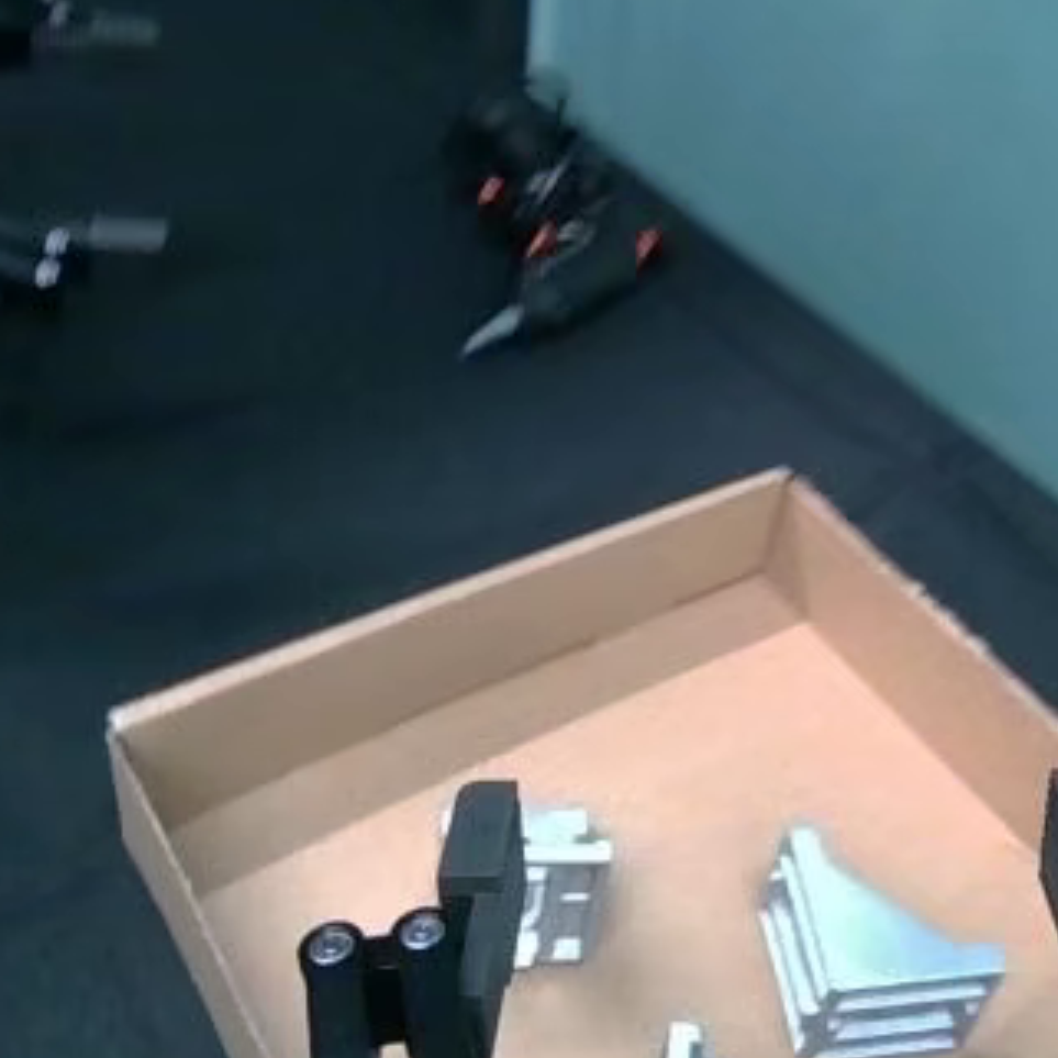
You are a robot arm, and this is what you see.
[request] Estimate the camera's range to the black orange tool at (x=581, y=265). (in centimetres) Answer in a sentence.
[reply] The camera sees the black orange tool at (x=581, y=265) at a depth of 50.7 centimeters.
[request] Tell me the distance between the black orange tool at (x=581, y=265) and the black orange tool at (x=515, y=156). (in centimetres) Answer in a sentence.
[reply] In the real scene, the black orange tool at (x=581, y=265) and the black orange tool at (x=515, y=156) are separated by 6.3 centimeters, point to point.
